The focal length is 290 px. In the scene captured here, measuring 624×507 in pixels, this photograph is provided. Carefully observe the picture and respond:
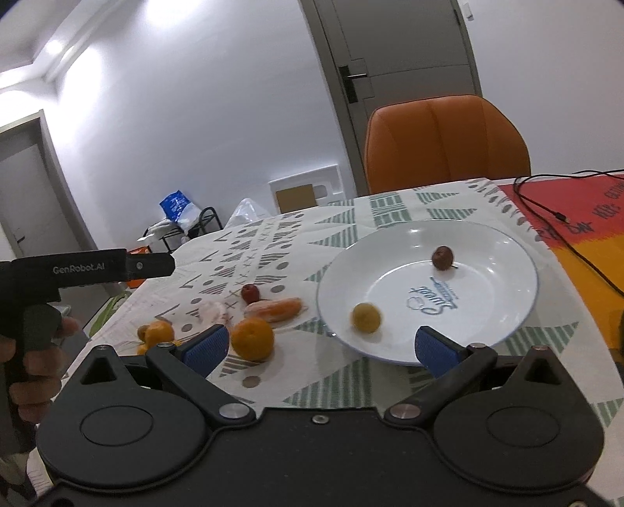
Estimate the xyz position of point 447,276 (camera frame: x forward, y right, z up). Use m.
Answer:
(0.284, 0.132, -0.020)

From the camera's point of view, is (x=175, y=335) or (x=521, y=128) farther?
(x=521, y=128)

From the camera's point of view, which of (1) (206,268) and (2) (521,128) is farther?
(2) (521,128)

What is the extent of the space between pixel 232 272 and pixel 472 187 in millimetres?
432

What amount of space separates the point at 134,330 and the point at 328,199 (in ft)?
5.044

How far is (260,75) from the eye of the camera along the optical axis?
1.465 metres

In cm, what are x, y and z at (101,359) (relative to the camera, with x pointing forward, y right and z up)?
(6.8, -6.8, -3.2)

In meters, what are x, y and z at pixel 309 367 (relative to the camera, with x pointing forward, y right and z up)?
(0.242, -0.010, -0.096)

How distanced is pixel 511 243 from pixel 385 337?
157 millimetres

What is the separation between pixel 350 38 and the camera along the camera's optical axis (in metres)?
1.289

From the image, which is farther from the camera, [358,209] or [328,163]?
[328,163]

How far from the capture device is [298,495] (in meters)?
0.035

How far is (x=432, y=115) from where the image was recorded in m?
0.706

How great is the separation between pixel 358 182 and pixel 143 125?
5.269ft

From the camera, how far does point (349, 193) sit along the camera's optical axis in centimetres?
177.5

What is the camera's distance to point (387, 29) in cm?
122.2

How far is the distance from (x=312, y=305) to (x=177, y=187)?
1995 millimetres

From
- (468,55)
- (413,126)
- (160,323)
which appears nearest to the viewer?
(160,323)

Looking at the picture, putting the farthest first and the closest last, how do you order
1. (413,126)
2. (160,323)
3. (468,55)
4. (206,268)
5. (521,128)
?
(468,55)
(521,128)
(413,126)
(206,268)
(160,323)

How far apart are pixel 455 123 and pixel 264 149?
4.231 ft

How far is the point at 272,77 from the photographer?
1466 mm

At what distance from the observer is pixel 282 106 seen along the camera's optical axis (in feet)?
5.111

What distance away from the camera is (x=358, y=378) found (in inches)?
8.61
